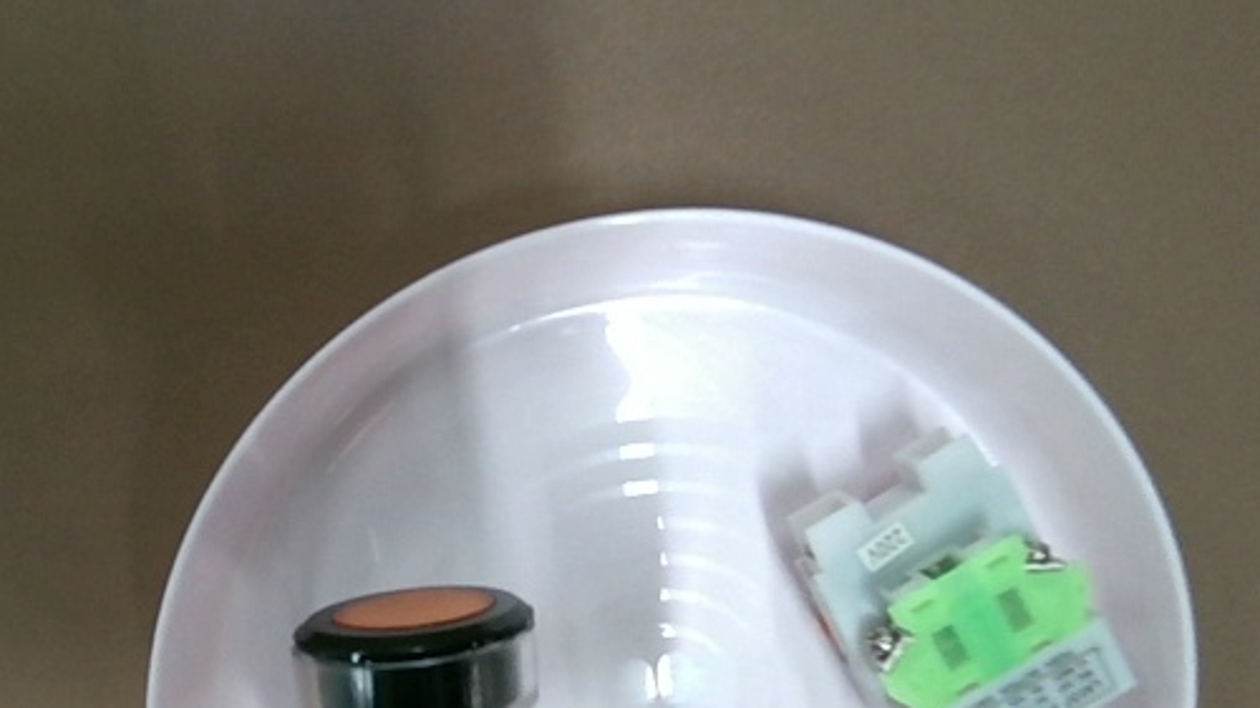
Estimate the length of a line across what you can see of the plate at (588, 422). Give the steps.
True size ≈ 17.3 cm
Edges: (205, 499), (1193, 656)
Size in pixels = √((1193 − 205)² + (656 − 499)²) = 1000 px
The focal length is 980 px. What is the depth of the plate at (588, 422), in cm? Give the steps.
Distance from the camera = focal length × true size ÷ size in pixels = 980 × 17.3 ÷ 1000 = 17.0 cm
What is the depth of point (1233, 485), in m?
0.184
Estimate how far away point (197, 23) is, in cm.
16.3
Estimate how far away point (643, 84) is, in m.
0.167
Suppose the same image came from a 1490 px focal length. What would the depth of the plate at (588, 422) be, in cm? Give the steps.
Distance from the camera = focal length × true size ÷ size in pixels = 1490 × 17.3 ÷ 1000 = 25.8 cm
